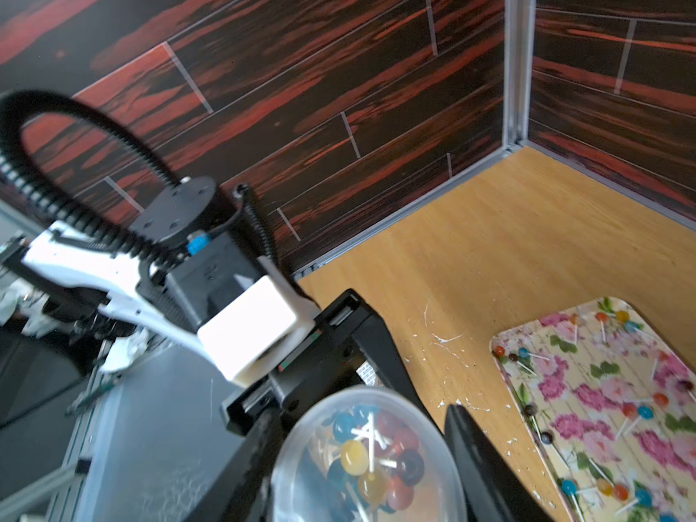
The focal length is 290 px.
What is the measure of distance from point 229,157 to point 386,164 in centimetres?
36.5

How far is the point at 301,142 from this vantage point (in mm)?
628

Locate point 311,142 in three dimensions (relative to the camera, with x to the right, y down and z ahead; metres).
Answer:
(-0.078, -0.241, 0.637)

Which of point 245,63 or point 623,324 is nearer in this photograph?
point 623,324

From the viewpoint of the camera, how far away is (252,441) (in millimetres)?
73

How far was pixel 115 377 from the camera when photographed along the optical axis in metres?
0.770

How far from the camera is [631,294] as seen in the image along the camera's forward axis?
1.472 feet

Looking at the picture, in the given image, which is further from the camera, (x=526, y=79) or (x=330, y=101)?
(x=526, y=79)

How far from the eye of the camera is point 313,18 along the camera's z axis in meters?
0.508

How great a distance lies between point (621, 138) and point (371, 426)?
73.1cm

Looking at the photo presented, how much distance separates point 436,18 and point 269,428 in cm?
72.1

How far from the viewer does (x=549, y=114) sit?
0.661 m

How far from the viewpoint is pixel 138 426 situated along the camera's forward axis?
2.174ft

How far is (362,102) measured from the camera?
24.38 inches

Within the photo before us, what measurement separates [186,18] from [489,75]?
2.049ft

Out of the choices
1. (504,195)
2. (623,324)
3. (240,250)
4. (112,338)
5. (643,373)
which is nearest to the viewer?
(240,250)

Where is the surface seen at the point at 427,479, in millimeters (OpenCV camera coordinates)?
(20, 51, 73)

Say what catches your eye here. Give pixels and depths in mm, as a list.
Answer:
- tray (589, 383): 401 mm
